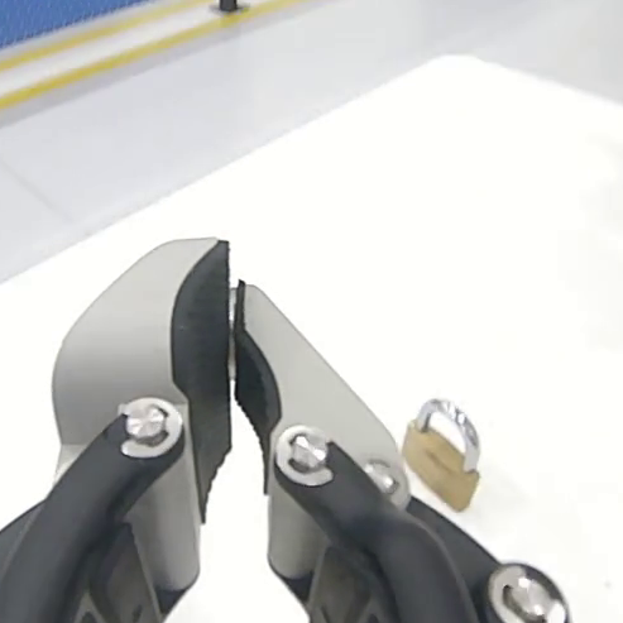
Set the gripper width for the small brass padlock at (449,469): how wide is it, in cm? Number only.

4.3

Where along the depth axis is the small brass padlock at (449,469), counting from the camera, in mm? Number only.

310

